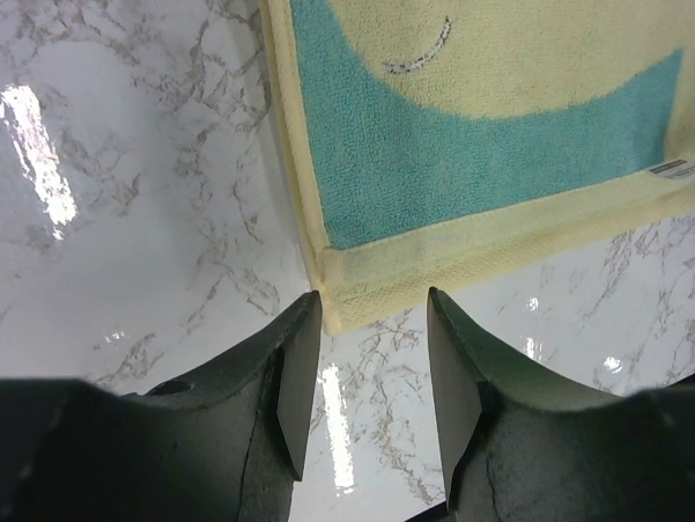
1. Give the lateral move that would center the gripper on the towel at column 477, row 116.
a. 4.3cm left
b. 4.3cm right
b. 4.3cm right
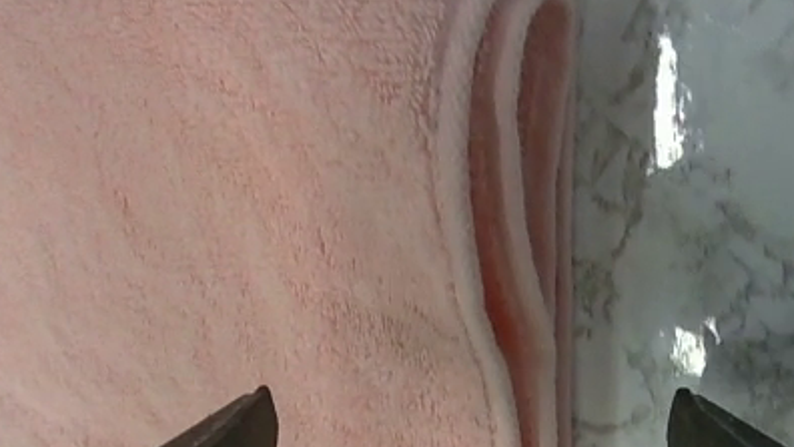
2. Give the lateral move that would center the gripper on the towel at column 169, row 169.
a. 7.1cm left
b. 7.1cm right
a. 7.1cm left
